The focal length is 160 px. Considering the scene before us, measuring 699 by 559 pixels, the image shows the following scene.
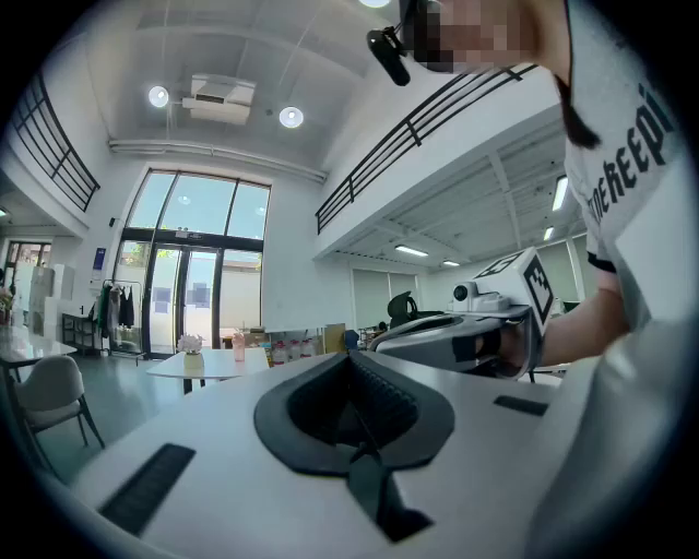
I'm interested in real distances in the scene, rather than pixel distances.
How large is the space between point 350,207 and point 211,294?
3.584 meters

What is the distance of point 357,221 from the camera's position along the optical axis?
283.6 centimetres

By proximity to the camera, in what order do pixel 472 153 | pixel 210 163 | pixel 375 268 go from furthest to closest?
pixel 375 268
pixel 210 163
pixel 472 153

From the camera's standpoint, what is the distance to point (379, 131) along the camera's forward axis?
8.362 ft

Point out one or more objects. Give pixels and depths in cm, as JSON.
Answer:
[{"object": "white table", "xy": [220, 366], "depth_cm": 79.8}]

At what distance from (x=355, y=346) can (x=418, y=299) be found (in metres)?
3.916

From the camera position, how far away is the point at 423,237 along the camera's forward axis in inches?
153.81

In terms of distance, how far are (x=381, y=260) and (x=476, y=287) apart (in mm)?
5794

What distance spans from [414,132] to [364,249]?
10.660 feet

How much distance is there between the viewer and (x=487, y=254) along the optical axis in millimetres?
5070

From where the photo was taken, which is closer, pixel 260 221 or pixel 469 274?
pixel 260 221

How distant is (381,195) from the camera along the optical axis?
2.343 meters

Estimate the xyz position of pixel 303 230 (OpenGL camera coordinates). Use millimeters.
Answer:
(-1177, 1191, -4296)

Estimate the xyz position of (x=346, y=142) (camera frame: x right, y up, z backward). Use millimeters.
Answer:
(8, 3278, -3420)

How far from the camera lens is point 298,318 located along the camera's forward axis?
12.377ft

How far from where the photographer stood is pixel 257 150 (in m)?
3.359

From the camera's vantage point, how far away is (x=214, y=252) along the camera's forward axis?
3253 millimetres

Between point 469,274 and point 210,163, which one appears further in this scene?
point 469,274
